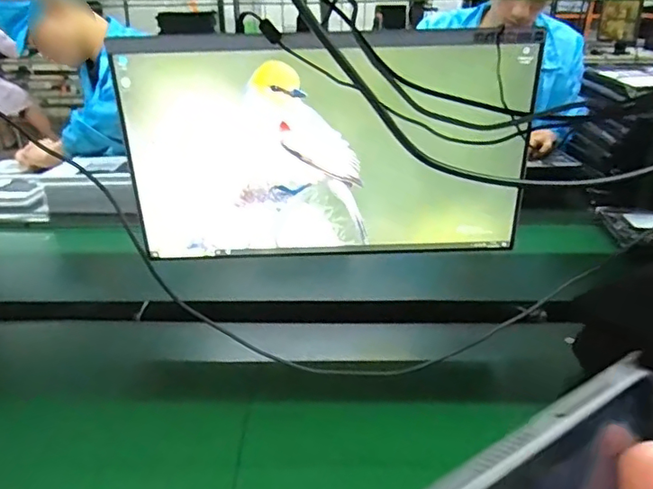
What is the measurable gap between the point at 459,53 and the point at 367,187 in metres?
0.19

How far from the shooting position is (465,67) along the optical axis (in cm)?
58.1

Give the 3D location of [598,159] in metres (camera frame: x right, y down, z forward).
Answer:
(0.547, -0.170, 1.103)

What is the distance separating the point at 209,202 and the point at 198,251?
0.07 metres

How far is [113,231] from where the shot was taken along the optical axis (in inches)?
44.07

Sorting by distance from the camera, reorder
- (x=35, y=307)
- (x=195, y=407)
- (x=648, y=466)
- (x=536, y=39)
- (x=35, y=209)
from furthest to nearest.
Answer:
(x=35, y=209) > (x=35, y=307) > (x=195, y=407) > (x=536, y=39) > (x=648, y=466)

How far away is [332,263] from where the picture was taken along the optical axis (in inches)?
41.33

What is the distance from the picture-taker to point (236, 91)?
0.63m

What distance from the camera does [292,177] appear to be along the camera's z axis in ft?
2.24

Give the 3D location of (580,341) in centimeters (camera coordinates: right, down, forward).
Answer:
(30.2, 11.6, 65.6)

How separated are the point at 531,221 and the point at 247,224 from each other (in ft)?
2.29

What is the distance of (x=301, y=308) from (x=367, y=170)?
0.28 m

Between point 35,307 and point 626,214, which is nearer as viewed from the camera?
point 35,307

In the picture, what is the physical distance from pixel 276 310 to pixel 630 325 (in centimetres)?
47.5

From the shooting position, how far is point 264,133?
65.7 cm

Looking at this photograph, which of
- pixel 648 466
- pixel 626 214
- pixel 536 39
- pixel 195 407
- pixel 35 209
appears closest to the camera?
pixel 648 466

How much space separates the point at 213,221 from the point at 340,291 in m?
0.41

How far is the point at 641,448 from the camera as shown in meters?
0.15

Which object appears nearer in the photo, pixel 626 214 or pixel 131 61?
pixel 131 61

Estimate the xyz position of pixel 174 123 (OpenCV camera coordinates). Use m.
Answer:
(-0.181, -0.144, 0.652)

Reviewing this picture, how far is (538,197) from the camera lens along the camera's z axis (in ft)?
3.89

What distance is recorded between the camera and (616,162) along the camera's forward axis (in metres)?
1.07

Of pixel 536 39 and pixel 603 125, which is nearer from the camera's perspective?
pixel 536 39
